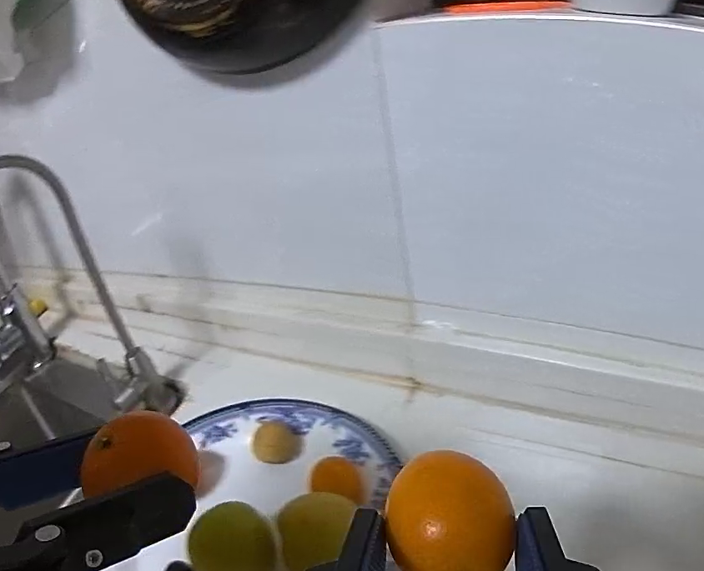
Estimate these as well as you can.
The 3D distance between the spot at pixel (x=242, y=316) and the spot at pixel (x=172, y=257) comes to 10.0cm.
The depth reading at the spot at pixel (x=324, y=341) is 39.4cm.
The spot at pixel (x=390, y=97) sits 28.1cm from the camera.
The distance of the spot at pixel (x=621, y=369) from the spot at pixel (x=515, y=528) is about 21.2cm.
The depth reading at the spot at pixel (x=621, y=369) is 27.7cm.
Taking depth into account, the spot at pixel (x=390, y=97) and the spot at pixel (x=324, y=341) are 19.2cm apart.
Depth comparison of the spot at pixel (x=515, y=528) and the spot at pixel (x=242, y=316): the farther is the spot at pixel (x=242, y=316).
